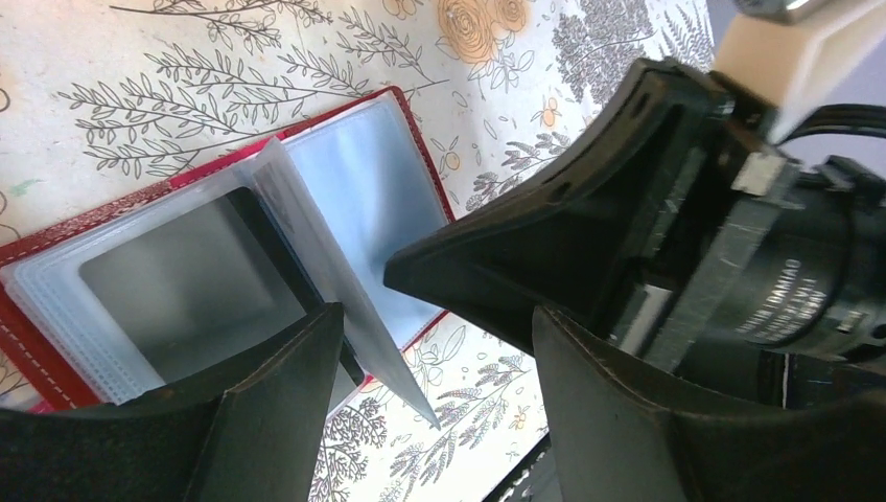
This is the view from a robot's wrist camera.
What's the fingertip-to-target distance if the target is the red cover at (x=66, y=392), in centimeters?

That's about 11.1 centimeters.

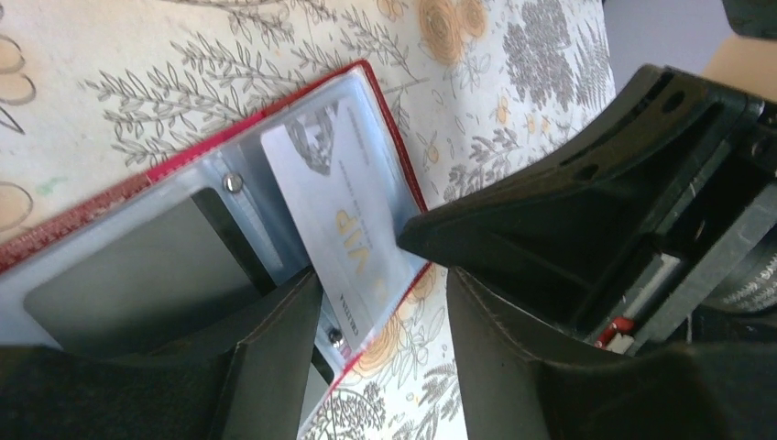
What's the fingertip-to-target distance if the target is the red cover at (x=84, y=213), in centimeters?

That's about 9.4 centimeters.

